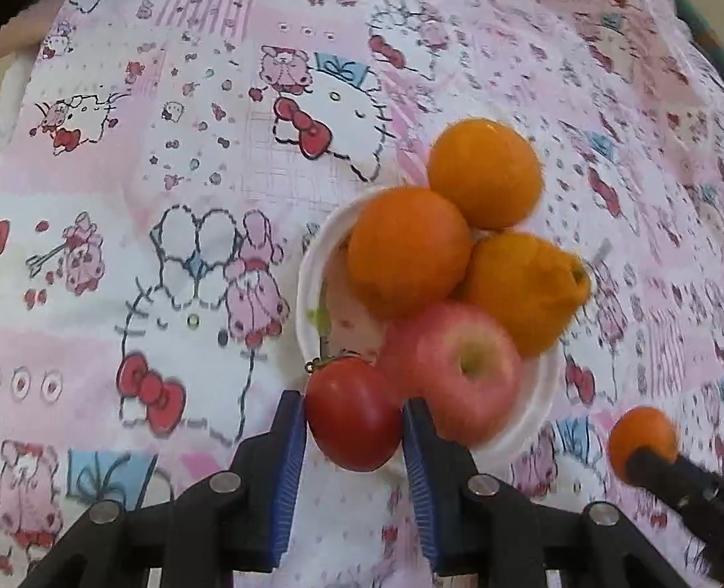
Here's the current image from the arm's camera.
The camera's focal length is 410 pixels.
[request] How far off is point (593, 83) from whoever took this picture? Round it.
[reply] Its depth is about 0.47 metres.
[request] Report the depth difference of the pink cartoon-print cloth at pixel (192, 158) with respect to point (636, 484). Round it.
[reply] 0.09 metres, approximately.
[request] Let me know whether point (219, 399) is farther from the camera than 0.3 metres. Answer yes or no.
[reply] no
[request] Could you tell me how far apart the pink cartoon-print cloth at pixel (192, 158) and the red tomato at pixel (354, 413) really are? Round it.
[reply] Best guess: 0.20 metres.
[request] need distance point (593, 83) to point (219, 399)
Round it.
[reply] Somewhere around 0.62 metres.
